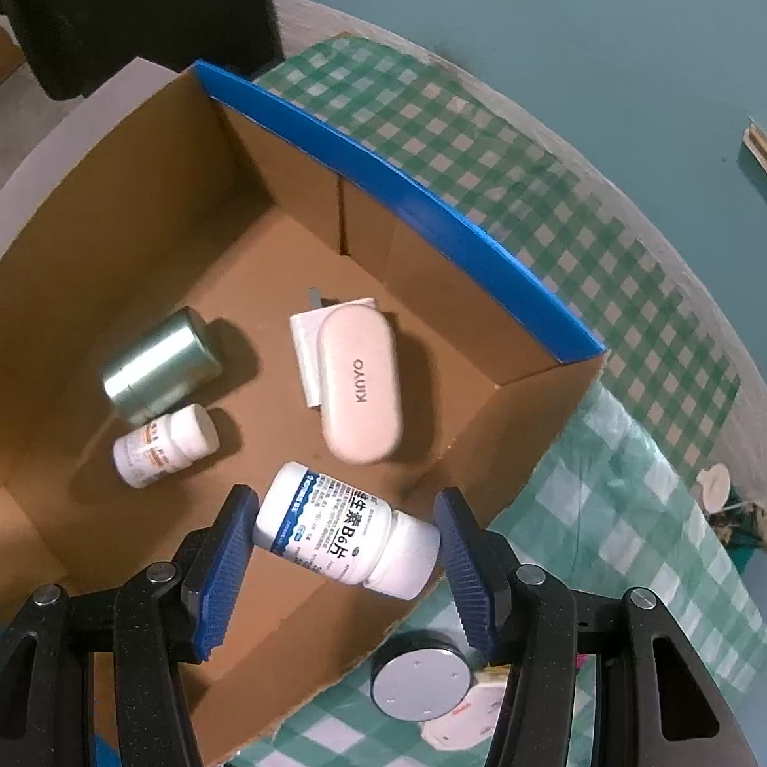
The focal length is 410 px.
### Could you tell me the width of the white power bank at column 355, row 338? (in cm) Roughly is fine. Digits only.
3

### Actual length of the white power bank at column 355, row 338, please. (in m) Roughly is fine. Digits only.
0.07

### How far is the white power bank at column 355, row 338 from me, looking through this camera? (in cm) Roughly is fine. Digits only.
18

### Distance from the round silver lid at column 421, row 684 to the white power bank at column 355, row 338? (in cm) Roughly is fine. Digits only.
20

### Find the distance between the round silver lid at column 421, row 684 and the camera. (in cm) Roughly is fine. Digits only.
19

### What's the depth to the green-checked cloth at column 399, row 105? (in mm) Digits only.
625

